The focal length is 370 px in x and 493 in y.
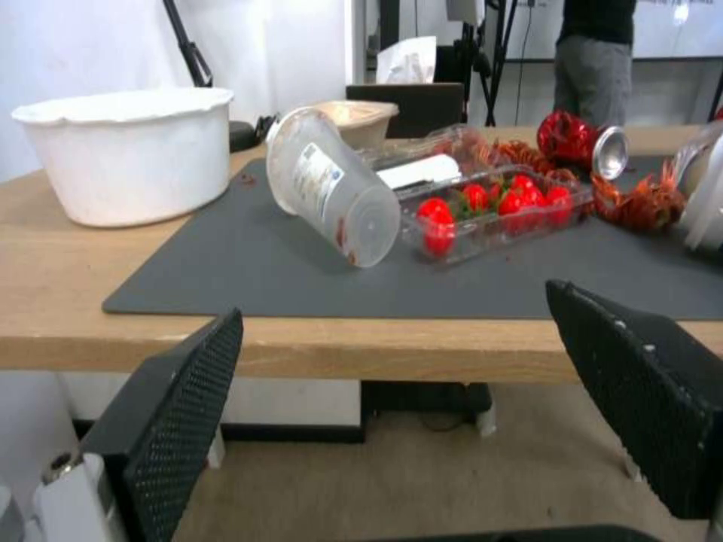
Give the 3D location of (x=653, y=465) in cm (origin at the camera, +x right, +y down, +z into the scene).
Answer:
(6.4, 3.1, 7.8)

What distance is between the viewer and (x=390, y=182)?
0.427 metres

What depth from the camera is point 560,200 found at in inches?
13.68

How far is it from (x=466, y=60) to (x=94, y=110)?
179.8 centimetres

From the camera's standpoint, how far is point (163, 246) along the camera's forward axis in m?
0.357

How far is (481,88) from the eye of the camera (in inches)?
91.24

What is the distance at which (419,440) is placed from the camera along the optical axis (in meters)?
1.155

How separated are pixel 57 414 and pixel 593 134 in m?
1.404

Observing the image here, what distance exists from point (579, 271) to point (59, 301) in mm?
423

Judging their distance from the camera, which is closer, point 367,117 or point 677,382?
point 677,382

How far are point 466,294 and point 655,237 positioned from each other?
0.734 ft

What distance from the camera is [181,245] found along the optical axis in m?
0.359

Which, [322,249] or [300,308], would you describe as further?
[322,249]

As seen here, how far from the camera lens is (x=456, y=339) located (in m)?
0.241

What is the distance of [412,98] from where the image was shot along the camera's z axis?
0.706 m

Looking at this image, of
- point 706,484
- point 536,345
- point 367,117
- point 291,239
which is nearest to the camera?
point 706,484

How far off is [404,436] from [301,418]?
12.93 inches

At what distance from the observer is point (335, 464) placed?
109.6cm

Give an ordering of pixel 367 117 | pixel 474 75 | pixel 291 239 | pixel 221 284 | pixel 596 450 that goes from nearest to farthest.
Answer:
pixel 221 284 → pixel 291 239 → pixel 367 117 → pixel 596 450 → pixel 474 75

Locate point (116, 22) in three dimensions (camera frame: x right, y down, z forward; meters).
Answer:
(-0.515, -0.400, 0.766)

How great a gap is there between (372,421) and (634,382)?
1.187 meters

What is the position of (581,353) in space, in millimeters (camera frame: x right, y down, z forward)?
(63, 17, 103)

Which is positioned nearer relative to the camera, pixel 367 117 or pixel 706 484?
pixel 706 484
